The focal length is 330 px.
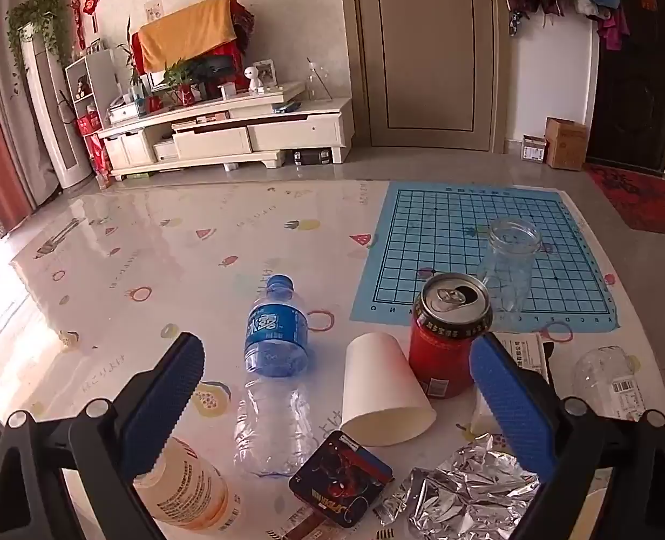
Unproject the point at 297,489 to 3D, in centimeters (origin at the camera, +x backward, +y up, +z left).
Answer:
(-19.9, -15.7, 2.5)

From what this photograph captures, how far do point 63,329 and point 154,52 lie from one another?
6.464 feet

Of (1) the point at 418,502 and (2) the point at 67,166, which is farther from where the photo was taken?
(2) the point at 67,166

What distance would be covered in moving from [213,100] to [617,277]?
80.75 inches

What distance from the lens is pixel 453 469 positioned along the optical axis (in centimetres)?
20.1

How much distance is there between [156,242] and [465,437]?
57.1cm

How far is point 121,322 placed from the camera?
40.5 centimetres

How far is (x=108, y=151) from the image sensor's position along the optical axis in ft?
6.682

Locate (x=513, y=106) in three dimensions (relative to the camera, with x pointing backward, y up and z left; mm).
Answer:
(-1565, 938, -1055)

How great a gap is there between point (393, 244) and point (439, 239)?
0.226ft

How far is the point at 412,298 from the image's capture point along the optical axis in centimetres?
39.1

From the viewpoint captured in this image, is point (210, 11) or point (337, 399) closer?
point (337, 399)

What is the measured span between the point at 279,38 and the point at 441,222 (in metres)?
1.755

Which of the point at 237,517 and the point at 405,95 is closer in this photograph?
the point at 237,517

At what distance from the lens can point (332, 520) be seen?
19.3cm

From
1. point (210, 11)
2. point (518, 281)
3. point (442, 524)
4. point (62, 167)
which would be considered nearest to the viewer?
point (442, 524)

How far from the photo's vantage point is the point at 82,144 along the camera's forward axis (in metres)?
2.188

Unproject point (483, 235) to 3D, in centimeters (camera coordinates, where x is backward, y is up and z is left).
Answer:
(-46.7, 5.0, -22.8)

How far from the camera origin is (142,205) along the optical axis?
2.280 feet

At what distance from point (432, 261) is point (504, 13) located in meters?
1.744

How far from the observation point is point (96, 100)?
6.049 feet

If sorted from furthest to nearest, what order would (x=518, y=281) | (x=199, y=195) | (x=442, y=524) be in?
1. (x=199, y=195)
2. (x=518, y=281)
3. (x=442, y=524)

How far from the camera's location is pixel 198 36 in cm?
145.1
